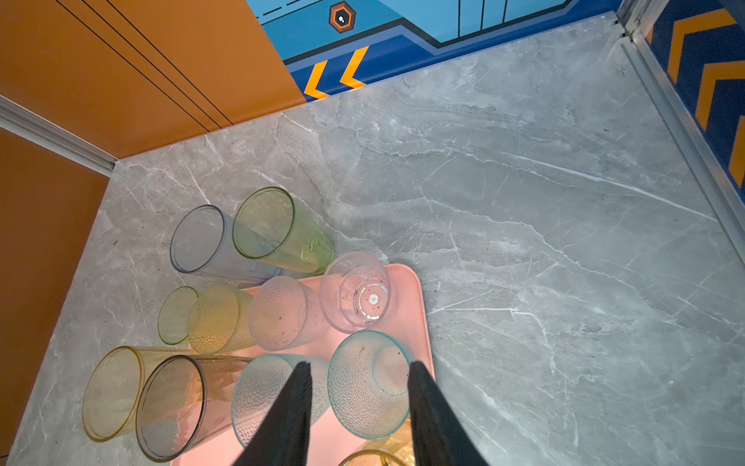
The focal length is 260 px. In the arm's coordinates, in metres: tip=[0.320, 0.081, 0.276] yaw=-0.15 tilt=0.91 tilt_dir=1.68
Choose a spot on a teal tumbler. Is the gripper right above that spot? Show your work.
Teal tumbler: pixel (368, 383)
Where the gripper would land: (430, 356)
Gap right in the image: about -0.046 m
Gap up in the image: about -0.019 m
Image right, in the arm's axes = (cos(yaw), sin(yaw)) = (cos(-0.15), sin(-0.15)) = (0.989, -0.149)
Image up, in the arm's axes = (-sin(yaw), cos(yaw)) = (0.149, 0.989)
Move = gap right * image right + gap up * image up = -0.046 * (0.989, -0.149) + (-0.019) * (0.149, 0.989) = (-0.048, -0.012) m
New position = tip + move = (0.320, 0.081) + (-0.048, -0.012) = (0.272, 0.069) m
Distance to move = sqrt((-0.048)^2 + (-0.012)^2) = 0.049 m
Lined up (within 0.02 m)? 0.049 >= 0.02, so no
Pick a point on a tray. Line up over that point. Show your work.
Tray: pixel (415, 290)
Where the gripper would land: (430, 356)
Gap right in the image: about -0.012 m
Gap up in the image: about 0.075 m
Image right, in the arm's axes = (cos(yaw), sin(yaw)) = (cos(-0.15), sin(-0.15)) = (0.989, -0.149)
Image up, in the arm's axes = (-sin(yaw), cos(yaw)) = (0.149, 0.989)
Move = gap right * image right + gap up * image up = -0.012 * (0.989, -0.149) + 0.075 * (0.149, 0.989) = (-0.001, 0.076) m
New position = tip + move = (0.320, 0.081) + (-0.001, 0.076) = (0.319, 0.157) m
Distance to move = sqrt((-0.001)^2 + 0.076^2) = 0.076 m
Lined up before moving (within 0.02 m)? 0.076 >= 0.02, so no
